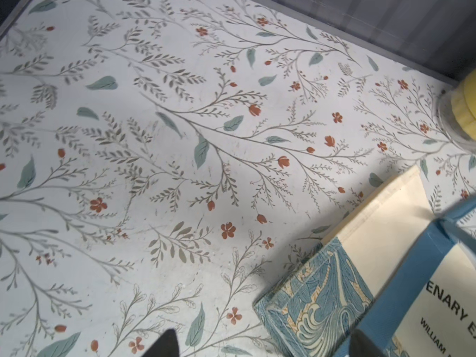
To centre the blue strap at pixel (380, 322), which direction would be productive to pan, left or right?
right
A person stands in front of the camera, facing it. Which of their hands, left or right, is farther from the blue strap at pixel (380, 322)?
right
